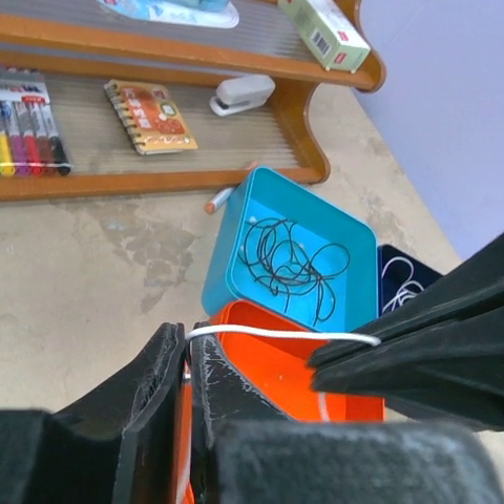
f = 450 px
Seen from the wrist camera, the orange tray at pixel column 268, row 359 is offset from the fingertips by 3 inches right.
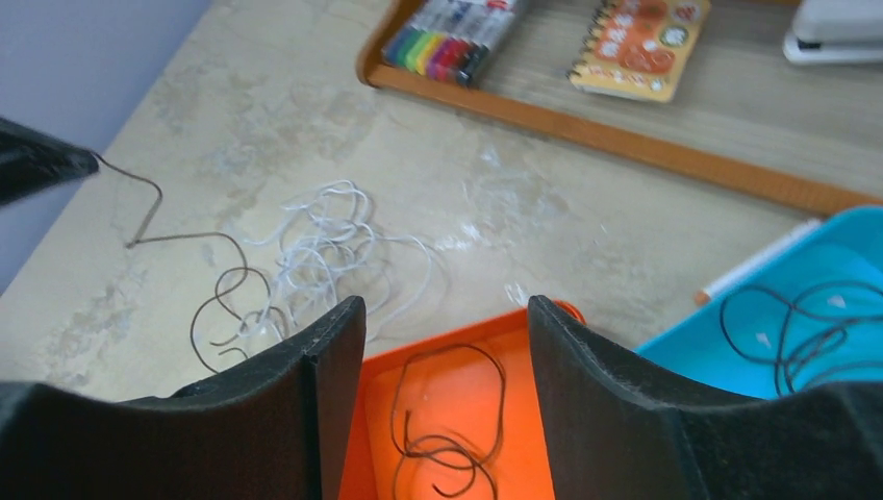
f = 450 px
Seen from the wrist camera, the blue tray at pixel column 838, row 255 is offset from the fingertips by 10 inches right.
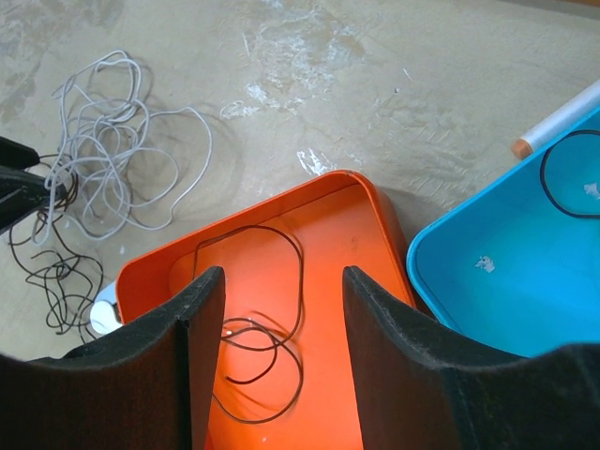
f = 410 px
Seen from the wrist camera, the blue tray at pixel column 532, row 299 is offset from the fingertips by 6 inches right.
